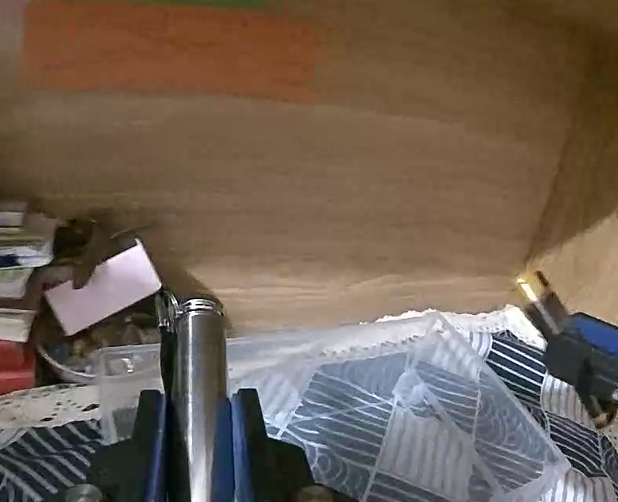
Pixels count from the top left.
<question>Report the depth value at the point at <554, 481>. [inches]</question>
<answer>I'd say 9.5 inches.</answer>
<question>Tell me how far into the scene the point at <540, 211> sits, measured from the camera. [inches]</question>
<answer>I'd say 20.2 inches.</answer>
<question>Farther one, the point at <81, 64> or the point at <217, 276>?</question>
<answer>The farther one is the point at <217, 276>.</answer>
